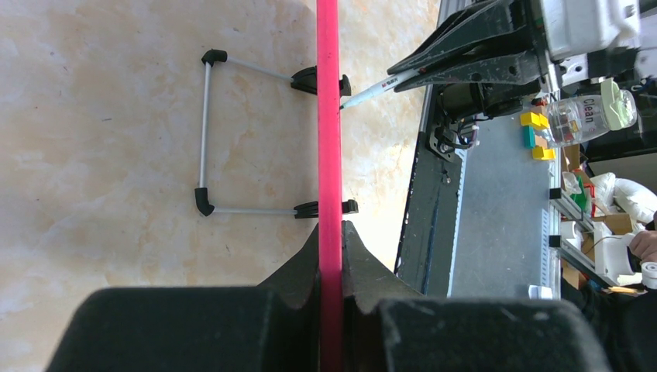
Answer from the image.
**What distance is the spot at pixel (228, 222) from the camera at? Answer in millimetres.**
around 312 mm

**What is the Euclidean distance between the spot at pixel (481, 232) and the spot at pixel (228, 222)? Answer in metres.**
around 0.467 m

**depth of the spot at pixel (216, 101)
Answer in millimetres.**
around 320 mm

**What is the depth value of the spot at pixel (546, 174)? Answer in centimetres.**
around 84.8 cm

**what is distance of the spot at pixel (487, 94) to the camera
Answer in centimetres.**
around 48.2 cm

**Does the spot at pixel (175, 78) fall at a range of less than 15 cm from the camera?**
no

